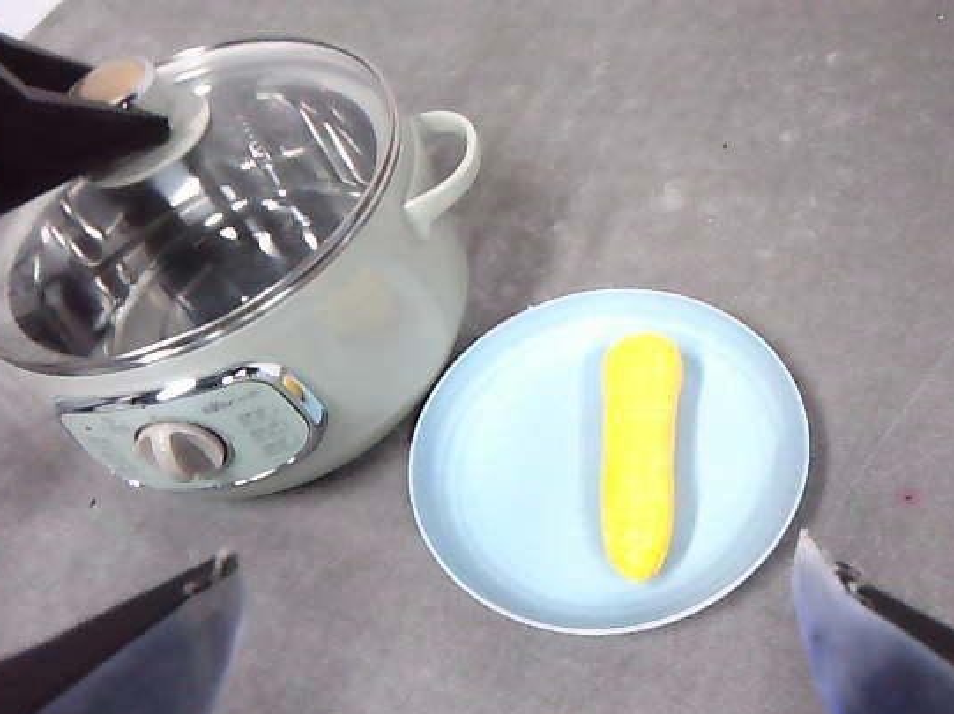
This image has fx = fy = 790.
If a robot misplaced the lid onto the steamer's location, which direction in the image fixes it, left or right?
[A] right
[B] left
B
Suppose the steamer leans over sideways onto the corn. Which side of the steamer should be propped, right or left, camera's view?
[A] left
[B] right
B
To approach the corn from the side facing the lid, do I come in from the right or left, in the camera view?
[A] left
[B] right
A
